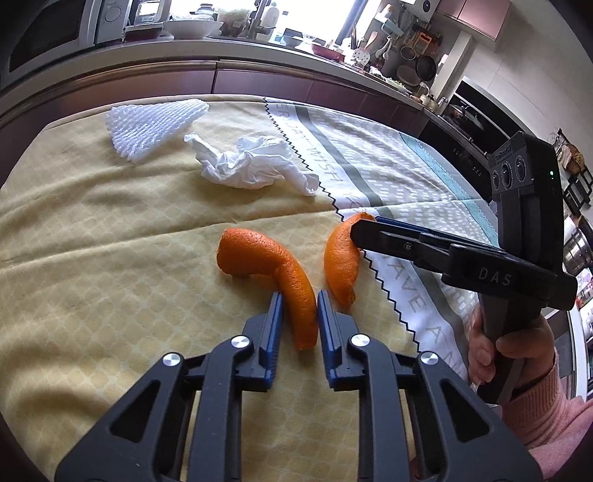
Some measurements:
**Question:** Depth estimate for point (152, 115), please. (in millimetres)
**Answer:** 180

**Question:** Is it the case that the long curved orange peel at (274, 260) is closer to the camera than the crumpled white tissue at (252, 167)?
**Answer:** yep

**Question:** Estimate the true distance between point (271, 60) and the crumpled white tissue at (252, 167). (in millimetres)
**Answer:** 535

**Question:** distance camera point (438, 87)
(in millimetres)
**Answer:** 1331

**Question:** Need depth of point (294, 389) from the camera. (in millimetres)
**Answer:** 101

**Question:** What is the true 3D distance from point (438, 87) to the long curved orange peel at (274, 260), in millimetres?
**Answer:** 2134

